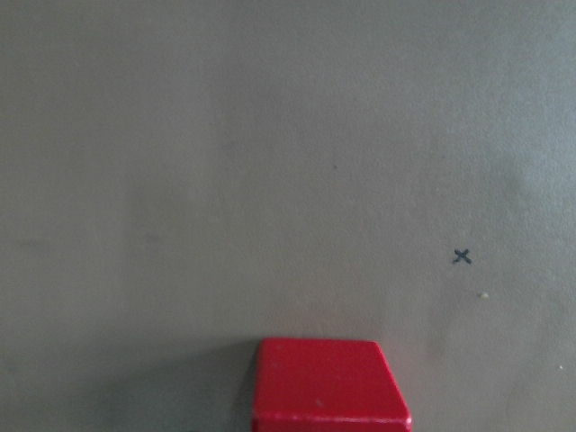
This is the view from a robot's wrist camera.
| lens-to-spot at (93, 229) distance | 167 mm |
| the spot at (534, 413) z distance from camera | 185 mm |
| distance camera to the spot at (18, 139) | 160 mm |
